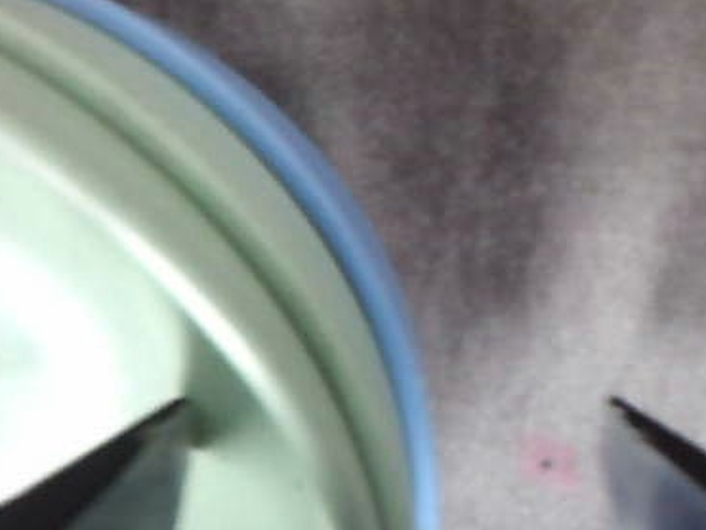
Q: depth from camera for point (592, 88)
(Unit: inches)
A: 5.7 in.
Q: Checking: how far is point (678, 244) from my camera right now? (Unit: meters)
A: 0.150 m.
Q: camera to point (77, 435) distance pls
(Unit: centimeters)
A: 15.4 cm.
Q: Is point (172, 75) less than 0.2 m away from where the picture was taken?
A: Yep.
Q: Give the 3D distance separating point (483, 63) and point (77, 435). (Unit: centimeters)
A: 9.6 cm.
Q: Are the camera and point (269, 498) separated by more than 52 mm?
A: Yep.
